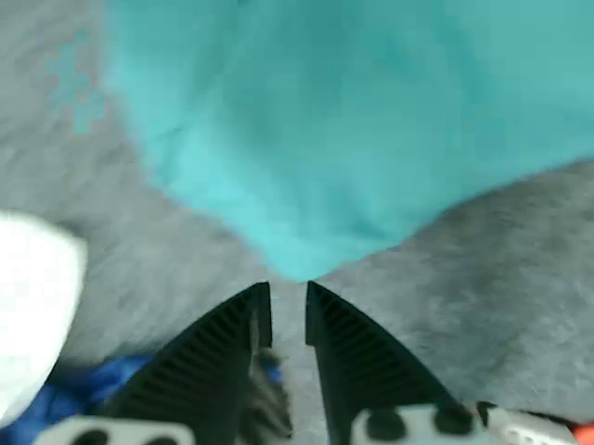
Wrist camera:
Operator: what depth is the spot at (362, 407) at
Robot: Roughly 8.2 centimetres from the viewpoint.
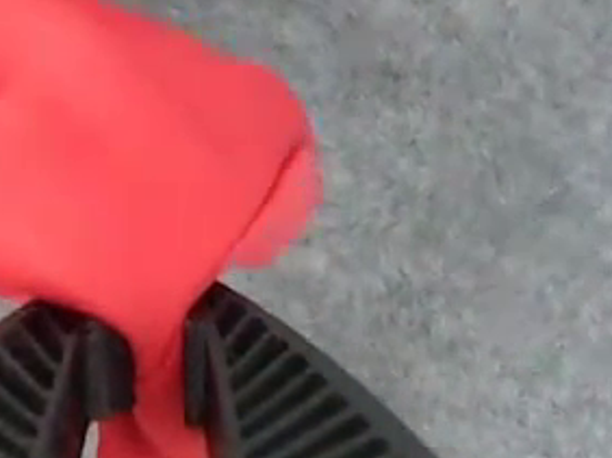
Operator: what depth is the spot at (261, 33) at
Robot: Roughly 30.3 centimetres from the viewpoint.
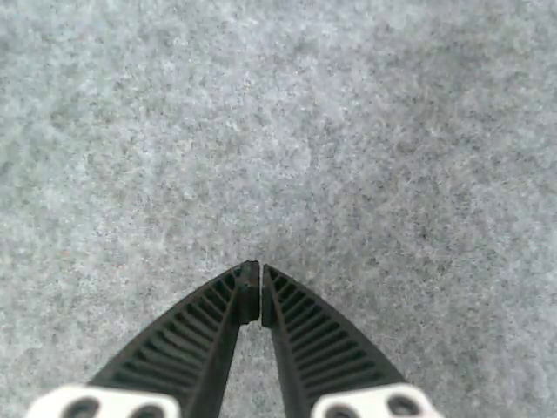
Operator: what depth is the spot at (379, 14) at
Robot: Roughly 14.9 centimetres from the viewpoint.
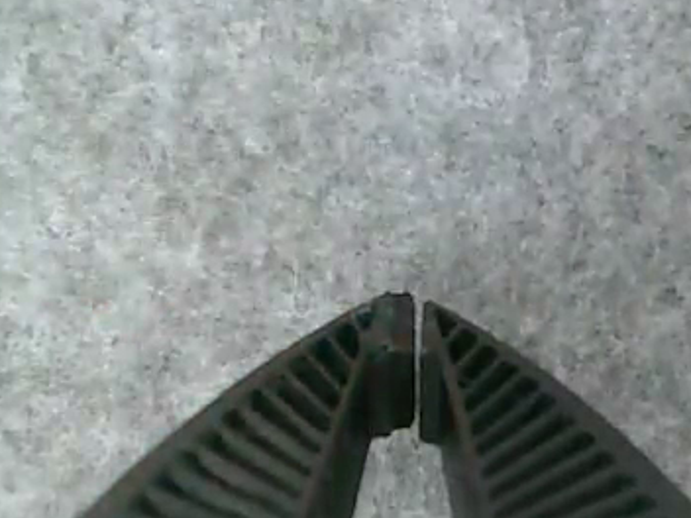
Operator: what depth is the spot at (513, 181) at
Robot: Roughly 13.9 centimetres from the viewpoint.
